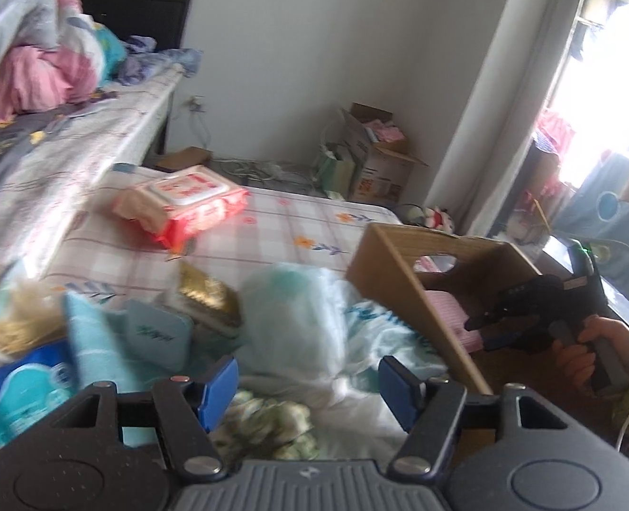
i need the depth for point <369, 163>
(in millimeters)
1803 mm.
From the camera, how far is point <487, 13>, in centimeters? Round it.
130 cm.
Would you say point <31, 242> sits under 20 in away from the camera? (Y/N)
Y.
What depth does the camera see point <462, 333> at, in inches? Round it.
17 in.
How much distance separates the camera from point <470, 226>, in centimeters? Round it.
176 cm.
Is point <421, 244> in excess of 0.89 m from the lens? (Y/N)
N.
